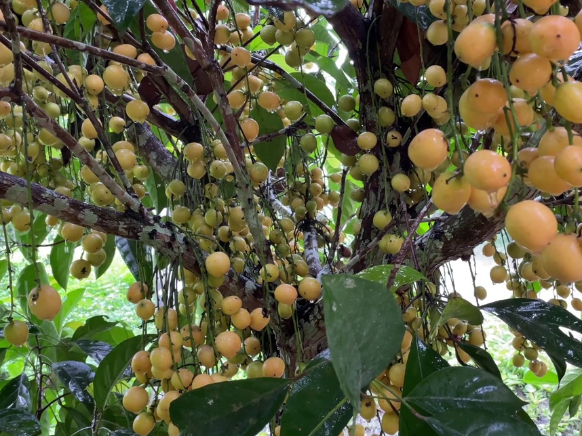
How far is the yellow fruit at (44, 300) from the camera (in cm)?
60.7
